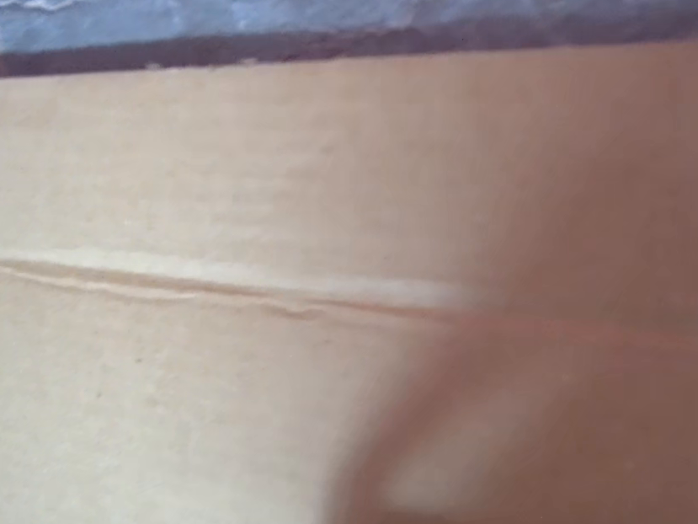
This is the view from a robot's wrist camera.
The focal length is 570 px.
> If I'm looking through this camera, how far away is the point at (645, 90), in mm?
Approx. 86mm.
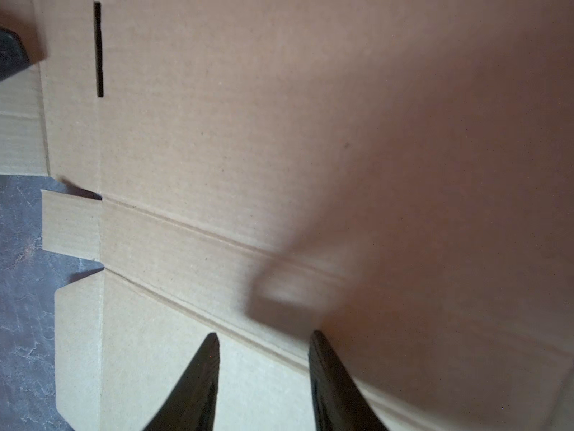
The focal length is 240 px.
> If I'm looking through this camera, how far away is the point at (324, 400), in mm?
Approx. 79mm.
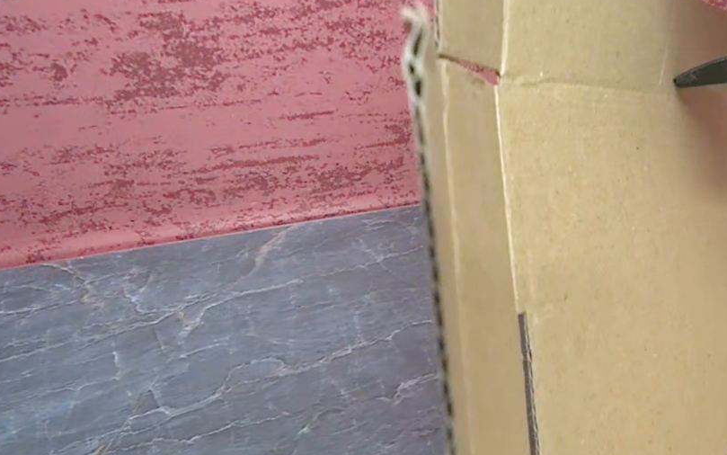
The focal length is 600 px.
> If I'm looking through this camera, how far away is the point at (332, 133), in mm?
Approx. 458mm.
